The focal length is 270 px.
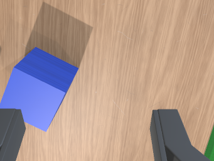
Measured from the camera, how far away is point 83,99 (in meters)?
0.33

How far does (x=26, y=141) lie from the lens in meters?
0.38

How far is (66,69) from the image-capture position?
0.982 feet

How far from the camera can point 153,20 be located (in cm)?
27.5

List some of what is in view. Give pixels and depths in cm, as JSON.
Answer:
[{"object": "cube", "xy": [38, 87], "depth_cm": 26.7}]

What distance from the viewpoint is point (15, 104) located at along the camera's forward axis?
11.05 inches

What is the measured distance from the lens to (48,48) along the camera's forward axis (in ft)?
1.01

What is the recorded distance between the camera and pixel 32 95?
0.894 ft

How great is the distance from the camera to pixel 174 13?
269mm
